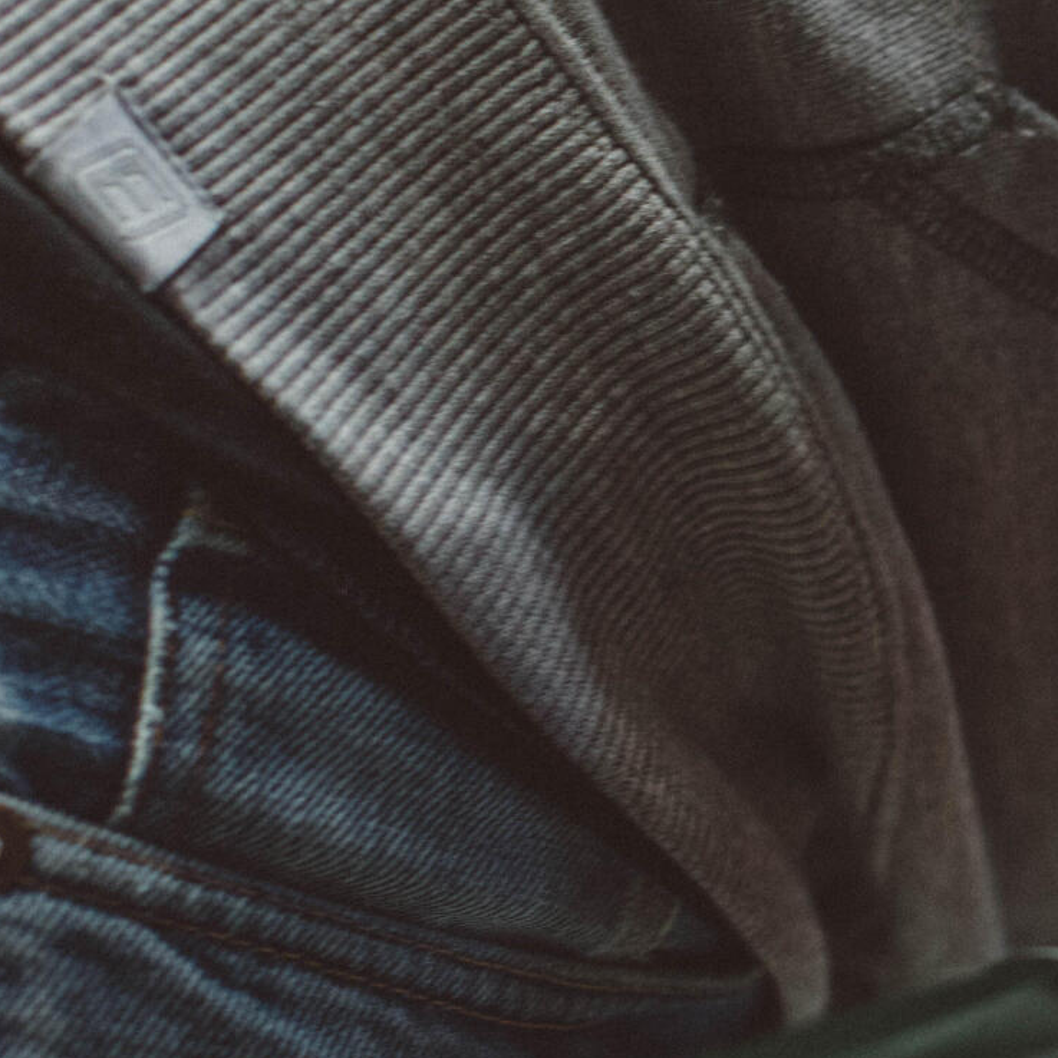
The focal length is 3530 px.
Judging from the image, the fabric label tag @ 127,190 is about 2.6 centimetres long.
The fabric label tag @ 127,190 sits 49.5 centimetres from the camera.
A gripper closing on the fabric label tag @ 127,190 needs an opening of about 1.6 centimetres.
